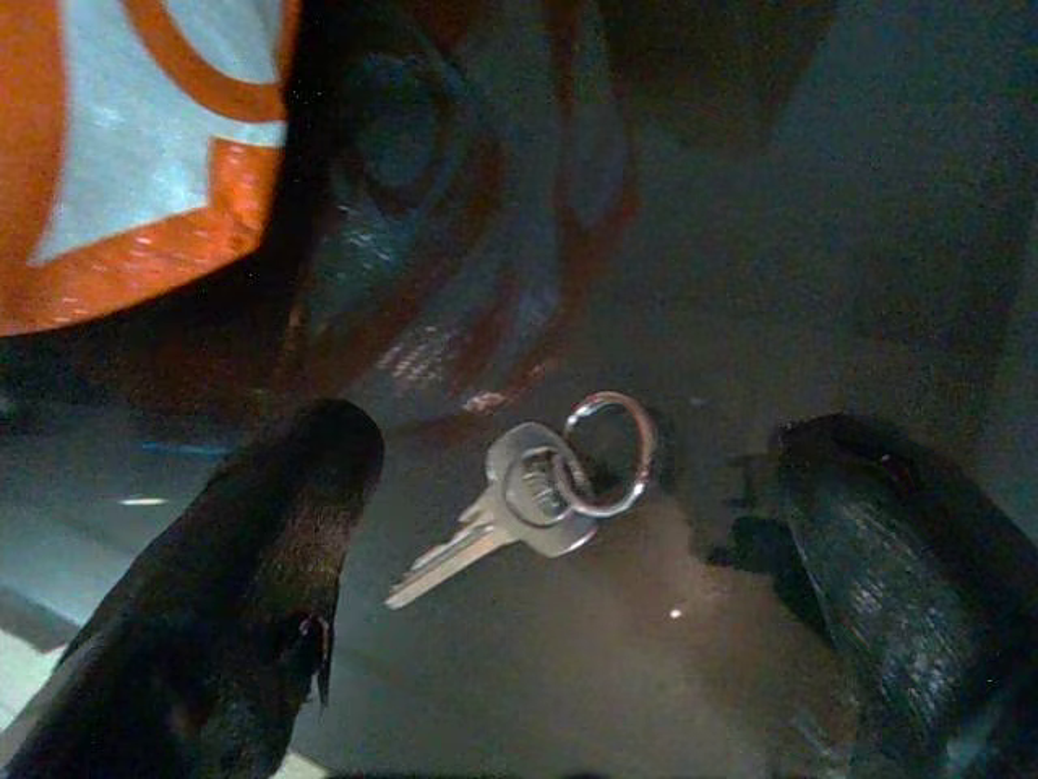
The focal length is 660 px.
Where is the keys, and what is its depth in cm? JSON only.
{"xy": [529, 503], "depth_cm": 14.8}
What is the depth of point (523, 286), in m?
0.156
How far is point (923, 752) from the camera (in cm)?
6.6
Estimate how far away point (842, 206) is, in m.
0.121
